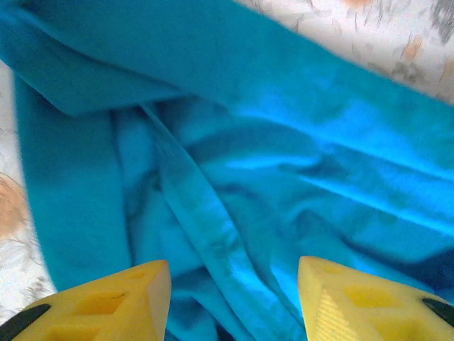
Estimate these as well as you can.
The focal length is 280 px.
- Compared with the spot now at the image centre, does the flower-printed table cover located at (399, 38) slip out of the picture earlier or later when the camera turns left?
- Earlier
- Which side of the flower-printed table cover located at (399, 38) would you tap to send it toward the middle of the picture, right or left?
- Right
